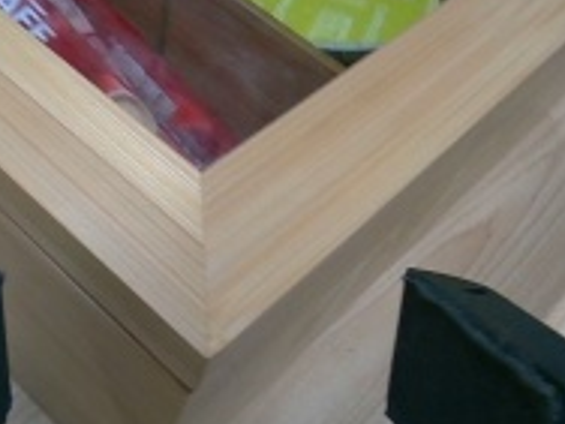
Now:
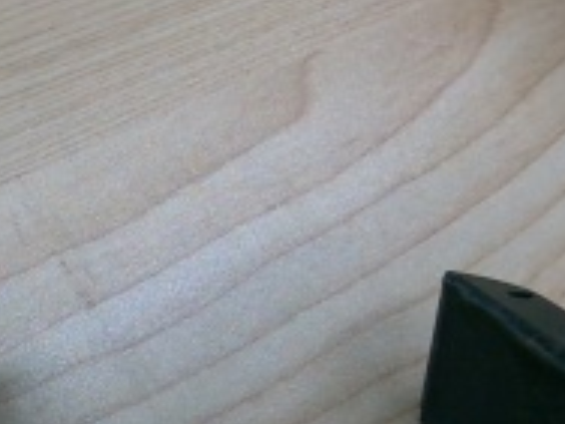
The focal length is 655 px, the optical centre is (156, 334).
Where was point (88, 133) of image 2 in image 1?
out of view
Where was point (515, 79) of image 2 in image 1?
out of view
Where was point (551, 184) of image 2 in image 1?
out of view
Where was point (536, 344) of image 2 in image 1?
on the gripper
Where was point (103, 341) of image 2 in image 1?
out of view
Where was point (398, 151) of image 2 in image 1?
out of view
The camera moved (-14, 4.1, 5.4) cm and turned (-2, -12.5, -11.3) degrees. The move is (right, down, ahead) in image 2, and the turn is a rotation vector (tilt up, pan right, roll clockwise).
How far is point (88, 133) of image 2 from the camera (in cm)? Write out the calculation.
Same point in image 1: out of view, so can't triangulate
Depth ≈ 12.6 cm
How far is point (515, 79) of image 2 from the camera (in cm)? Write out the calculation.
Same point in image 1: out of view, so can't triangulate
Depth ≈ 13.3 cm
